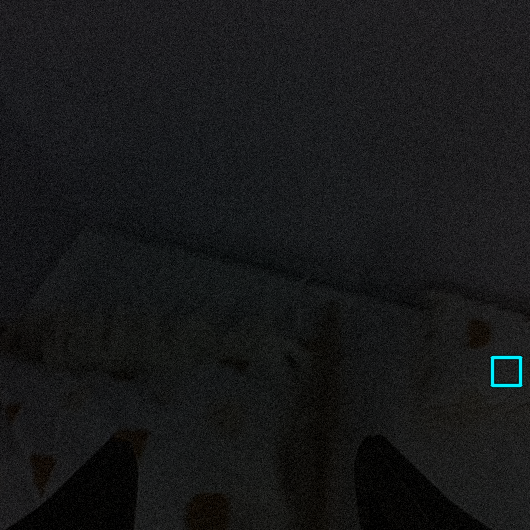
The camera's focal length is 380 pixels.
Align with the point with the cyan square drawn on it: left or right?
right
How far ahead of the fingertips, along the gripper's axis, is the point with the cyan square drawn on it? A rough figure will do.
189 mm
